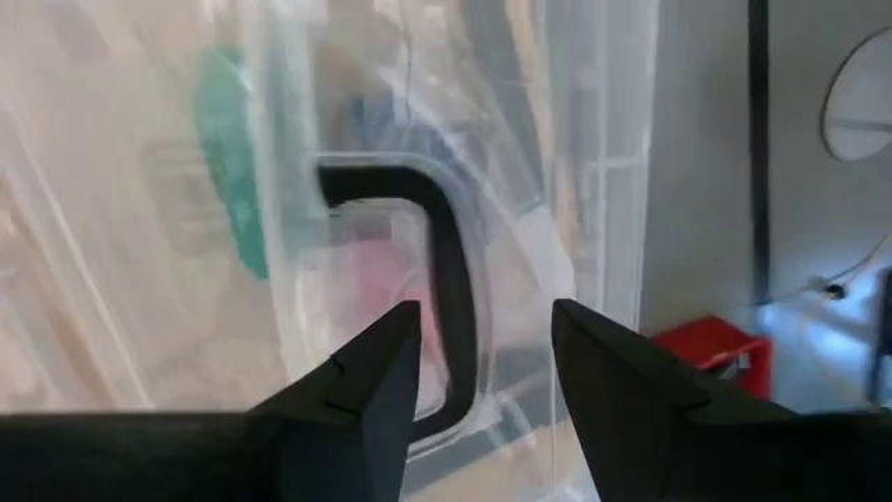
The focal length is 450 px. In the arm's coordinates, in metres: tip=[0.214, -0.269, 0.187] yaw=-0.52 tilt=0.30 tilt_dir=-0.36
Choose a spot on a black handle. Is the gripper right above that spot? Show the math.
Black handle: pixel (370, 181)
Where the gripper would land: (370, 186)
Gap right in the picture ≈ 0.000 m
Gap up in the picture ≈ 0.002 m
Picture right, in the arm's axes = (cos(yaw), sin(yaw)) = (cos(-0.52), sin(-0.52)) = (0.868, -0.497)
Picture up, in the arm's axes = (-sin(yaw), cos(yaw)) = (0.497, 0.868)
Move = gap right * picture right + gap up * picture up = 0.000 * (0.868, -0.497) + 0.002 * (0.497, 0.868) = (0.001, 0.002) m
New position = tip + move = (0.214, -0.269) + (0.001, 0.002) = (0.215, -0.267) m
Length of the move = sqrt(0.001^2 + 0.002^2) = 0.002 m
Lined up (within 0.02 m)? 0.002 < 0.02, so yes
